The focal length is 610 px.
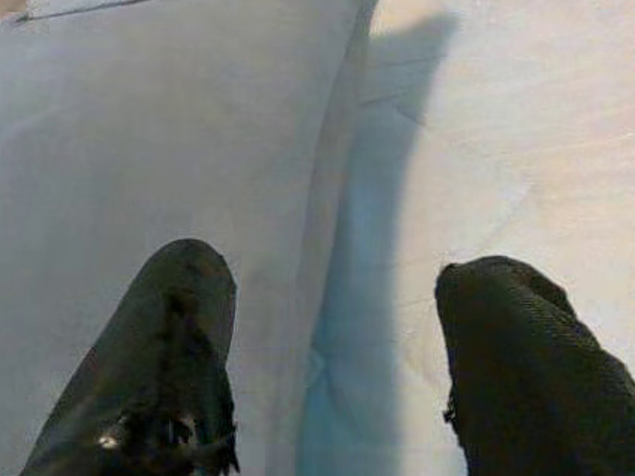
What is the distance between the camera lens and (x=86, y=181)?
7.21 inches

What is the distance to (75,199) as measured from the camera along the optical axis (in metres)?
0.180

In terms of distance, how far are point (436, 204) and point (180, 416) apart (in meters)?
0.202

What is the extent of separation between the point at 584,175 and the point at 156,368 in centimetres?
20.4

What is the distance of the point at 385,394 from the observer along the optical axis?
21.8cm

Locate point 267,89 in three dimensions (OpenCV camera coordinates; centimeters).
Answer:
(-1.8, -5.2, 21.6)

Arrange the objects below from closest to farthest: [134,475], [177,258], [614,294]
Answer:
[134,475] < [177,258] < [614,294]

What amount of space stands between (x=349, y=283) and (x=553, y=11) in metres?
0.154

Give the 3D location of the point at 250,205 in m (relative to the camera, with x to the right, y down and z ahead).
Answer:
(-0.021, -0.010, 0.189)

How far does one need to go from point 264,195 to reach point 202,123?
33 millimetres

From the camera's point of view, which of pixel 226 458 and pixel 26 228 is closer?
pixel 226 458

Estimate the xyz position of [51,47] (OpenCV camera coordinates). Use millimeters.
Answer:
(-99, -70, 220)

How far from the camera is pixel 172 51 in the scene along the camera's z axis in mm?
218

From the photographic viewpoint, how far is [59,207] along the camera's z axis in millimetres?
178

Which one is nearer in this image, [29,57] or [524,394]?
[524,394]

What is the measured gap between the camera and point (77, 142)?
0.624ft

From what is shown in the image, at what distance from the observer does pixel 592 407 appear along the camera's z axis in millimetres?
65

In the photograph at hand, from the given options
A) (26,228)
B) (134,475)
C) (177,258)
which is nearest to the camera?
(134,475)

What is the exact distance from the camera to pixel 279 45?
23.0cm

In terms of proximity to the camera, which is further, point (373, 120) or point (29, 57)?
point (373, 120)

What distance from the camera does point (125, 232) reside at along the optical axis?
17.7 cm

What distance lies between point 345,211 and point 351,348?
0.214 ft
